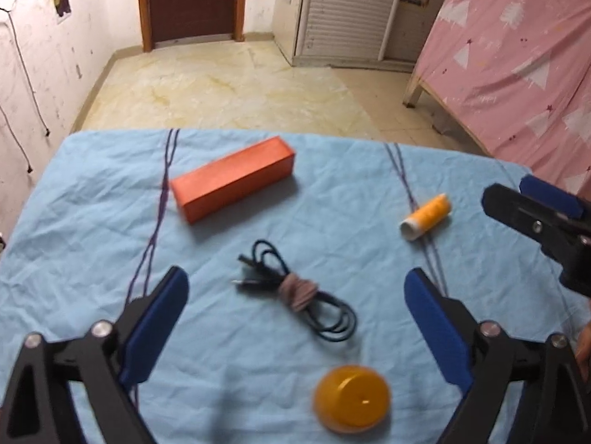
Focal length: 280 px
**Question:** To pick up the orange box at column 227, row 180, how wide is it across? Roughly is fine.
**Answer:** About 3 cm

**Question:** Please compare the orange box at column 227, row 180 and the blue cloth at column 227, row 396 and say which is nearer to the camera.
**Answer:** The blue cloth

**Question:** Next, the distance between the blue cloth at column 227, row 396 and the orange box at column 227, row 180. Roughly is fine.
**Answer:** About 13 cm

